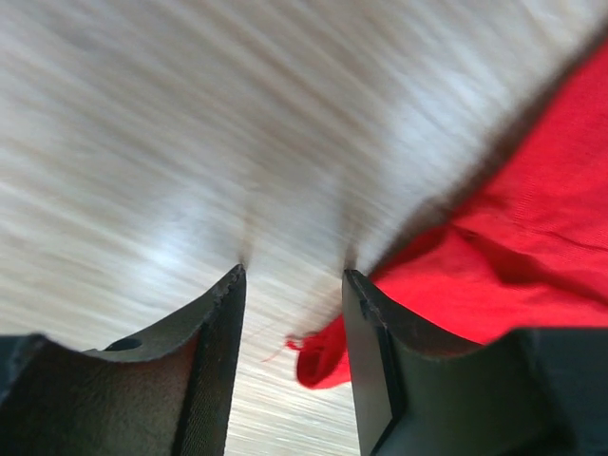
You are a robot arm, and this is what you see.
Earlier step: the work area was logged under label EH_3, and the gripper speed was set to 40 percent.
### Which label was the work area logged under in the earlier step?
EH_3

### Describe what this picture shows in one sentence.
A black two-fingered gripper is held over a light wood-look surface with a piece of red fabric lying on the right side.

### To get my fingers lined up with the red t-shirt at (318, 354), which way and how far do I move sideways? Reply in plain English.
Taken left-right from the claw, the red t-shirt at (318, 354) is located 1cm right.

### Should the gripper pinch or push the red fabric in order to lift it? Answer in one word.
Pinch

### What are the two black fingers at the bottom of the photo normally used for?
Gripping and holding things

